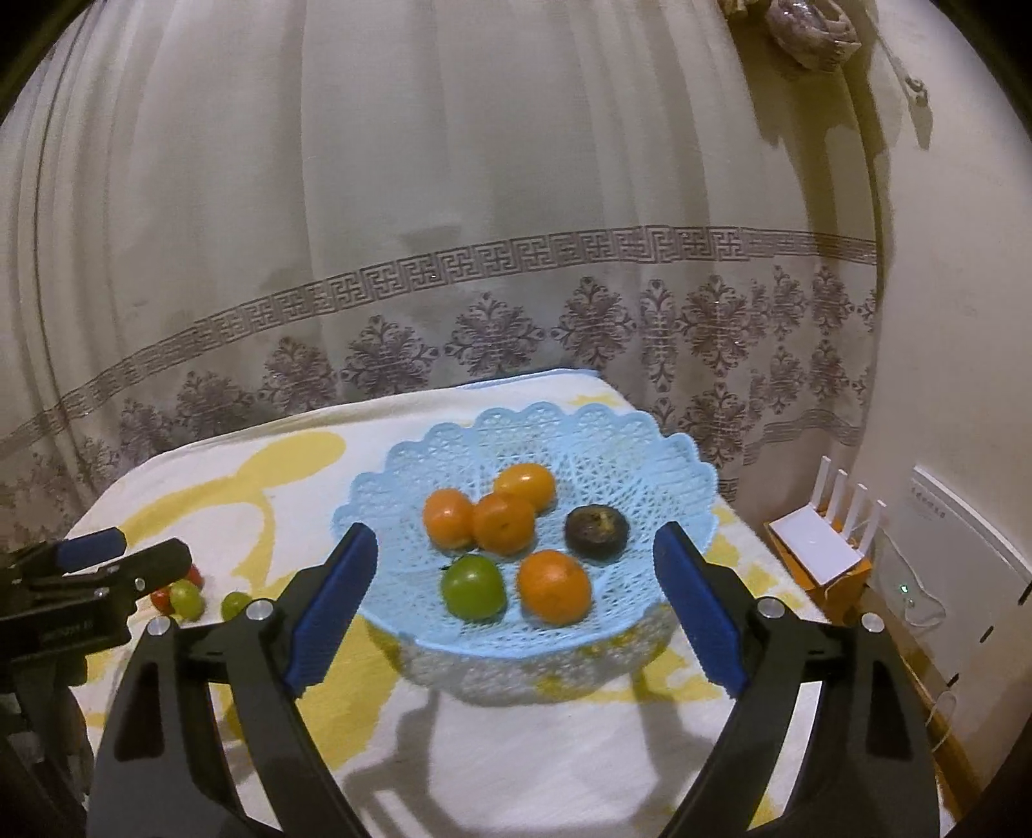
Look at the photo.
(1) Were the two exactly the same model, which would appear tinier in this gripper's view, the white router or the dark fruit @ (595,530)?
Solution: the white router
(2) If you're looking at the white router in the image and want to look at the dark fruit @ (595,530) next, which way do you shift your gaze, right or left?
Solution: left
(3) Suppose the camera faces due south. Is the white router on the west or east side of the green fruit @ (473,587)?
Solution: west
